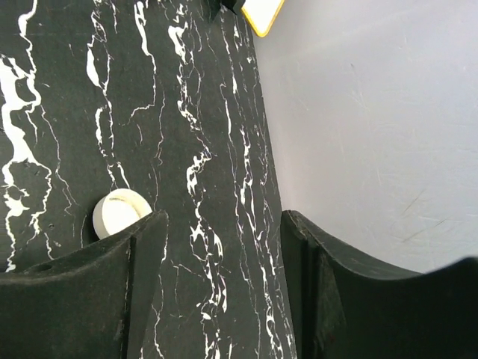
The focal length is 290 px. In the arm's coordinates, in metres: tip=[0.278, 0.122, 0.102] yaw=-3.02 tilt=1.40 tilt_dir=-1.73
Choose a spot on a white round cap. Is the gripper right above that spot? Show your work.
White round cap: at (123, 207)
Spot straight below the gripper: (106, 234)
Error right in the picture ≈ 0.010 m
Error up in the picture ≈ 0.021 m
Picture right, in the arm's axes = (cos(yaw), sin(yaw)) = (cos(-3.02), sin(-3.02)) = (-0.993, -0.121)
Picture up, in the arm's axes = (-sin(yaw), cos(yaw)) = (0.121, -0.993)
Move = error right * picture right + error up * picture up = 0.010 * (-0.993, -0.121) + 0.021 * (0.121, -0.993) = (-0.007, -0.022) m
New position = tip + move = (0.278, 0.122) + (-0.007, -0.022) = (0.271, 0.100) m
Distance to move = sqrt((-0.007)^2 + (-0.022)^2) = 0.023 m
Lined up (within 0.02 m)? 0.023 >= 0.02, so no
